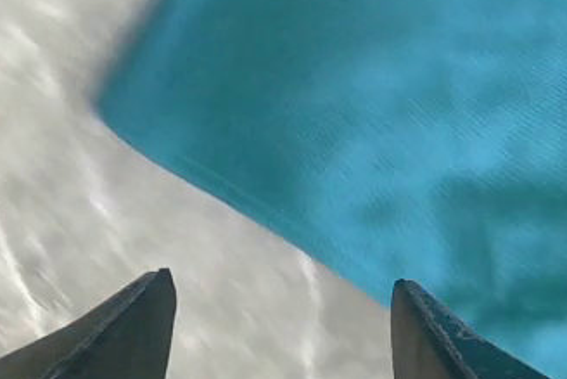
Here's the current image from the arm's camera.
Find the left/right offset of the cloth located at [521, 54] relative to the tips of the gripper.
0.076 metres right.
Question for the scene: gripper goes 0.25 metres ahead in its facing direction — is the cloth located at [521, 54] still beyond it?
nope
